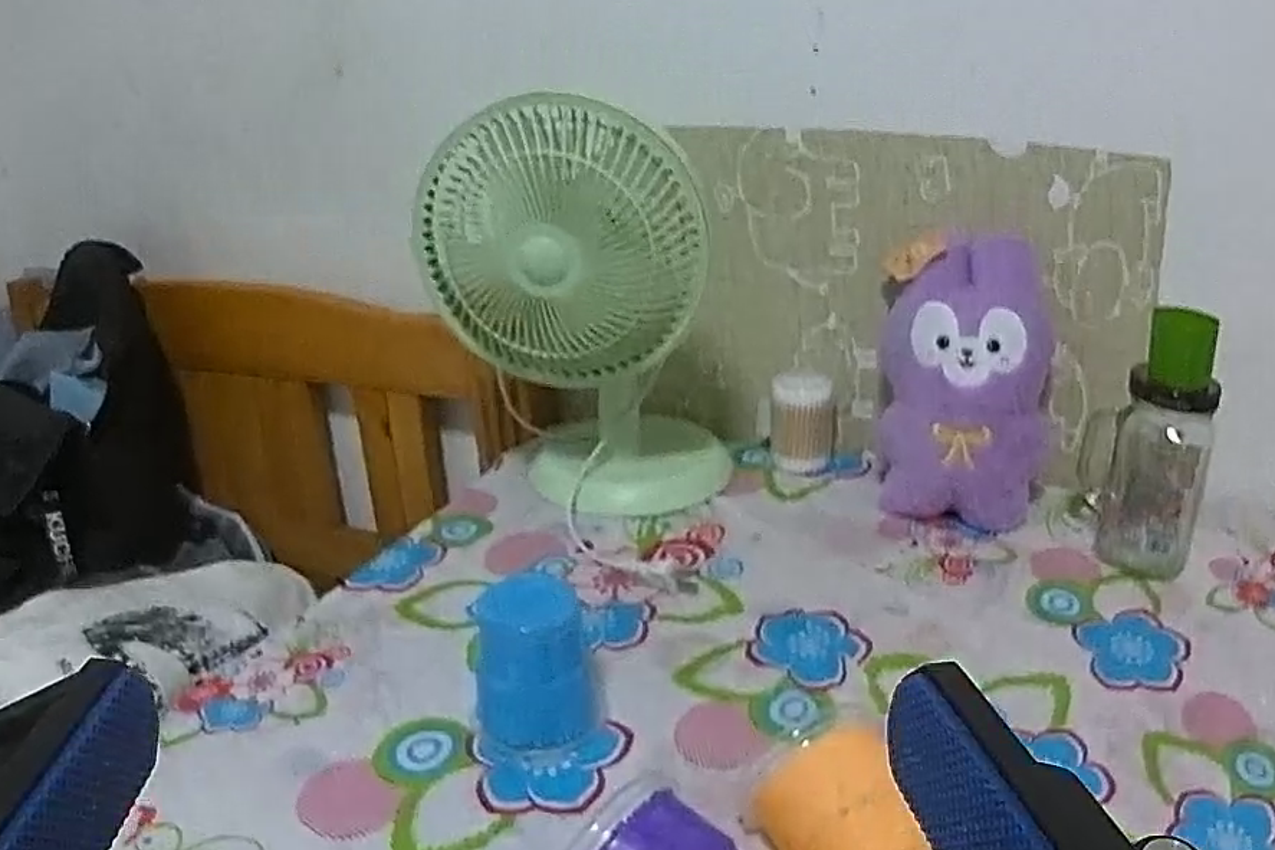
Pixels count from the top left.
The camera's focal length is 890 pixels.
[request] Suppose a tracker confused the two and placed the orange cup at column 834, row 817 at the blue cup at column 539, row 693's location. In the image, is its error toward the left or right?
[reply] Left
[request] In the camera image, which way should you move to go from the orange cup at column 834, row 817 toward the blue cup at column 539, row 693, right or left?
[reply] Left
